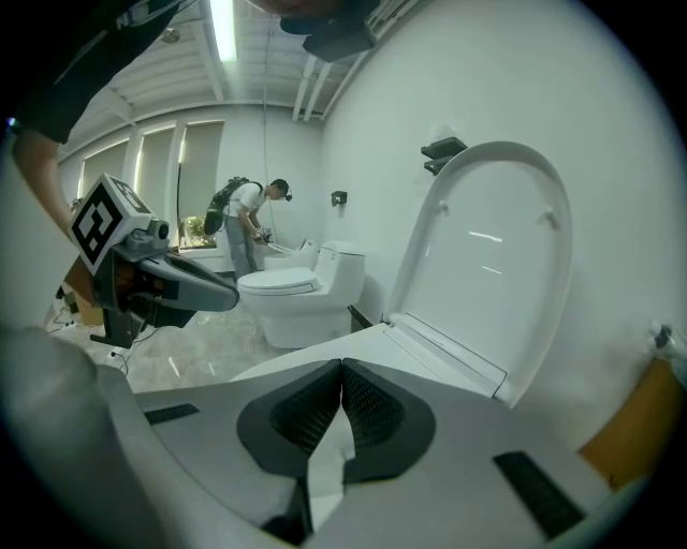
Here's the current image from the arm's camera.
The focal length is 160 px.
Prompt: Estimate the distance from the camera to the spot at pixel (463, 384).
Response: 0.25 meters.

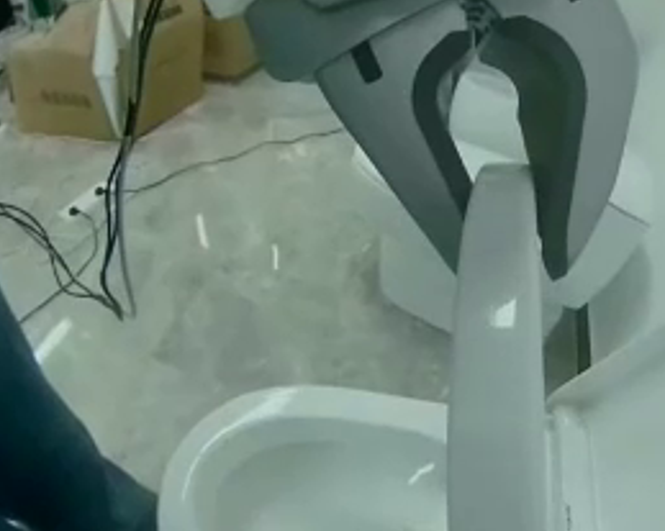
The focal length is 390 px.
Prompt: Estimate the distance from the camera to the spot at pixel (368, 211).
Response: 1.06 meters.

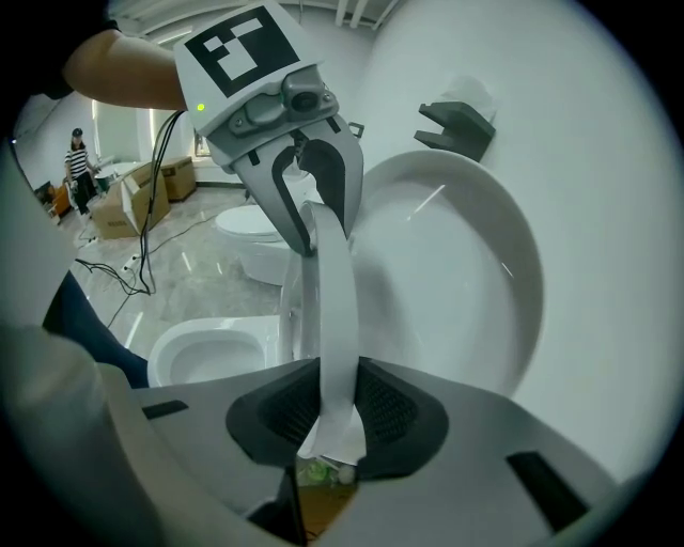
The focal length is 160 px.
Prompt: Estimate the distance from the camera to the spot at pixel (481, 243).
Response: 0.10 meters.

